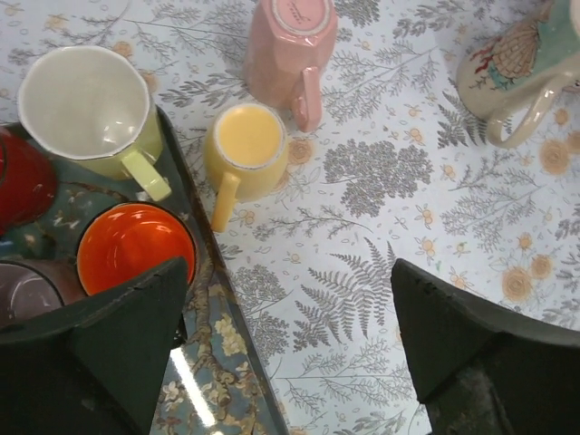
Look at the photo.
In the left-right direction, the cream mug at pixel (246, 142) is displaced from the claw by 3.3 centimetres left.
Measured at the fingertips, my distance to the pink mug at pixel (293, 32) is 21.1 centimetres.
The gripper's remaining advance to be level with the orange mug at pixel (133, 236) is 11.7 centimetres.
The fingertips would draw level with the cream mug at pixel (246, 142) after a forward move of 14.1 centimetres.
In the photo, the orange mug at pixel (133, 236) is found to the left of the gripper.
